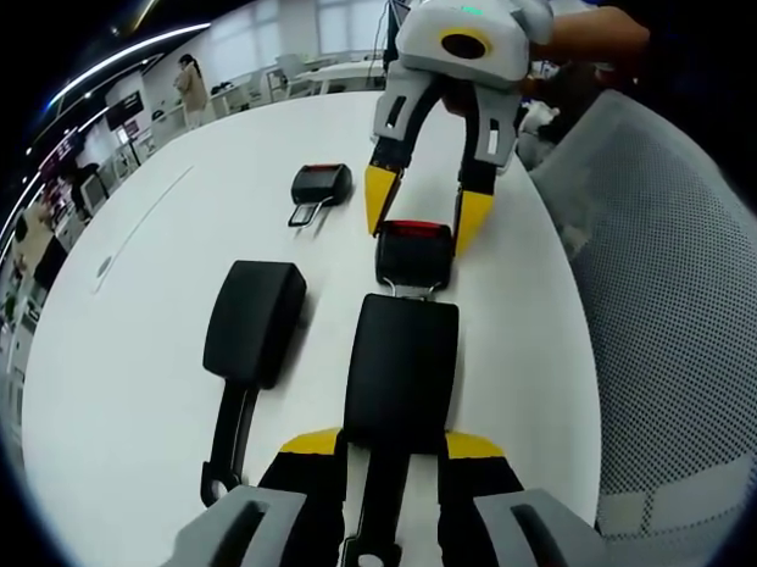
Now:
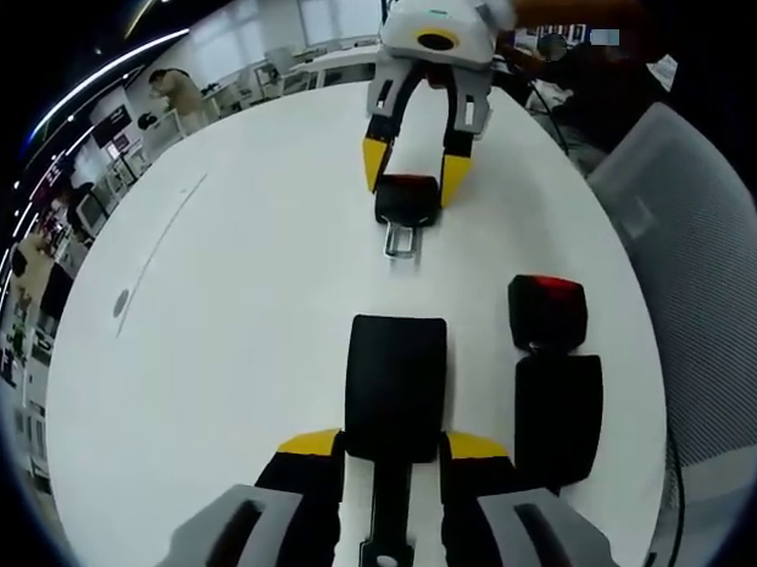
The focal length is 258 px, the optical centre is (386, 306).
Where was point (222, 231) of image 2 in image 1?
[187, 210]
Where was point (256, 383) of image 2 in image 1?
[175, 319]
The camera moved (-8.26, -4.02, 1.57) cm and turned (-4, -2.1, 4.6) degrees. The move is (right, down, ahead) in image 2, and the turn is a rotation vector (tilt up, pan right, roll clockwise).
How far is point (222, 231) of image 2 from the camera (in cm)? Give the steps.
In image 1: (187, 210)
Lens distortion: too large to triangulate
Estimated depth ≈ 23.3 cm
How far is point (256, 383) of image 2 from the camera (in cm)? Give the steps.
In image 1: (175, 319)
Lens distortion: too large to triangulate
Estimated depth ≈ 15.8 cm
